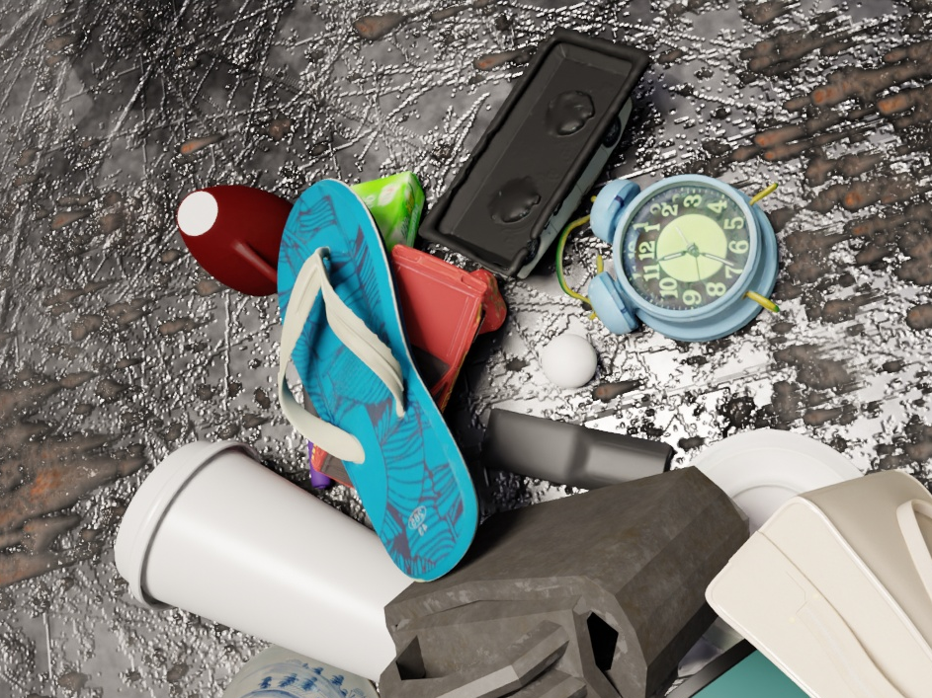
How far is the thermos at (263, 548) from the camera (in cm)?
64.9
